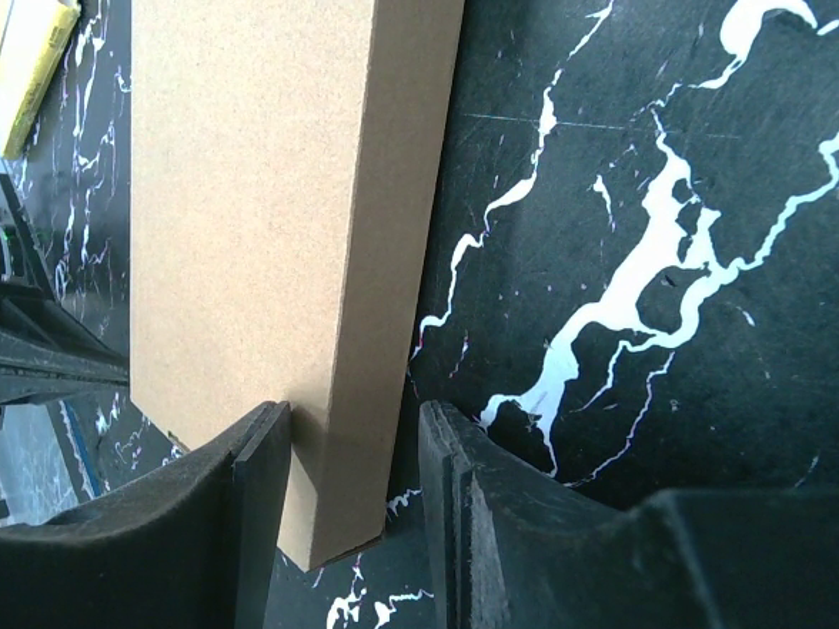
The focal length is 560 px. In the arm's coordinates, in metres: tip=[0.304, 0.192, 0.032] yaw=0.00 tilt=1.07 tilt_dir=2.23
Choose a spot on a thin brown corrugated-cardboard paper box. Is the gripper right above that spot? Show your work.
Thin brown corrugated-cardboard paper box: at (290, 117)
Going straight down, the gripper lands at: (354, 410)
Offset right in the picture ≈ -0.009 m
Offset up in the picture ≈ 0.074 m
Picture right, in the arm's axes = (cos(yaw), sin(yaw)) = (cos(0.00), sin(0.00)) = (1.000, 0.000)
Picture up, in the arm's axes = (-sin(yaw), cos(yaw)) = (0.000, 1.000)
Move = offset right × picture right + offset up × picture up = -0.009 × (1.000, 0.000) + 0.074 × (0.000, 1.000) = (-0.009, 0.074) m
Goal = tip + move = (0.304, 0.192) + (-0.009, 0.074) = (0.295, 0.266) m
Distance to move = √((-0.009)² + 0.074²) = 0.075 m
Lined up (within 0.02 m)? 0.075 ≥ 0.02, so no
